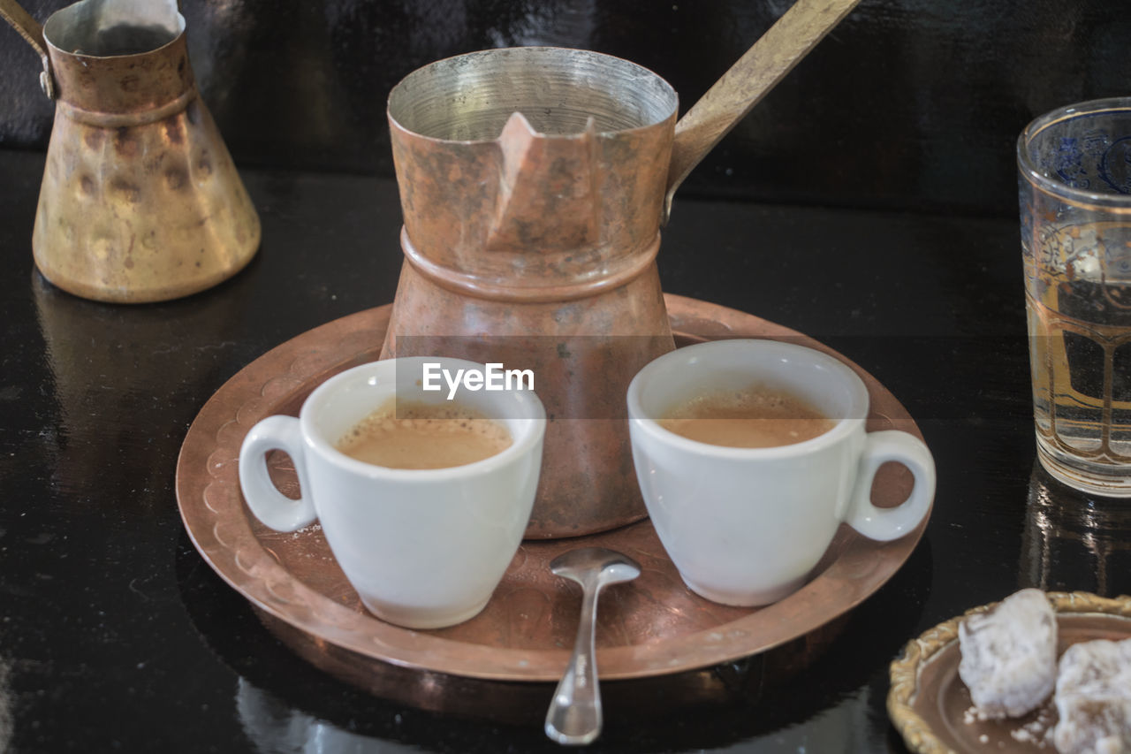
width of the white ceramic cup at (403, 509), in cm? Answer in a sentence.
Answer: To grasp the white ceramic cup at (403, 509), the gripper must open about 7.2cm.
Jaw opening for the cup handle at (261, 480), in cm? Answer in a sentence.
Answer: For the cup handle at (261, 480), the width is 1.9cm.
